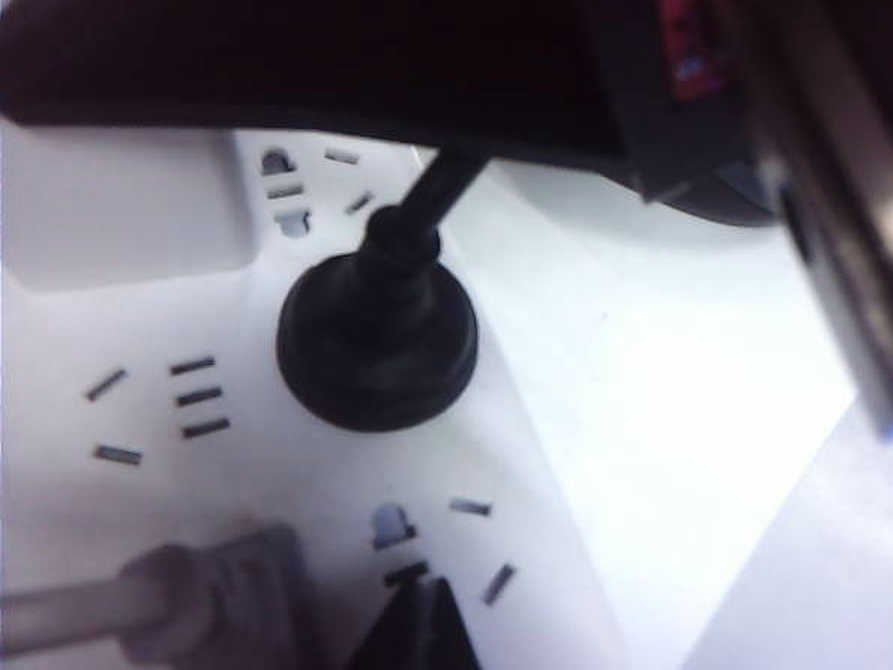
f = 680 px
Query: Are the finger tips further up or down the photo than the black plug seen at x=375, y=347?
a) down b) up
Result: a
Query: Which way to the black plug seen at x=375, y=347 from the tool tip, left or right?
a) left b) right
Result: a
